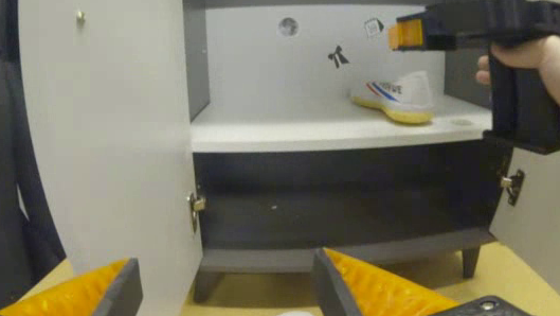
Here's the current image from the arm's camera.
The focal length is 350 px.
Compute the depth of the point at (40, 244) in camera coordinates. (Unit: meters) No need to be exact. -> 0.83 meters
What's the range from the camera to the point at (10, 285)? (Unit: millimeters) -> 721 millimeters
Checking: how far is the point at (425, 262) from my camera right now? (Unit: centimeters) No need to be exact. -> 55 centimeters
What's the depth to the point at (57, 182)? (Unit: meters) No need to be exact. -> 0.14 meters
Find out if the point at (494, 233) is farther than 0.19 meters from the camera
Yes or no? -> yes
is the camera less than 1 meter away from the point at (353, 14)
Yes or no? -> yes
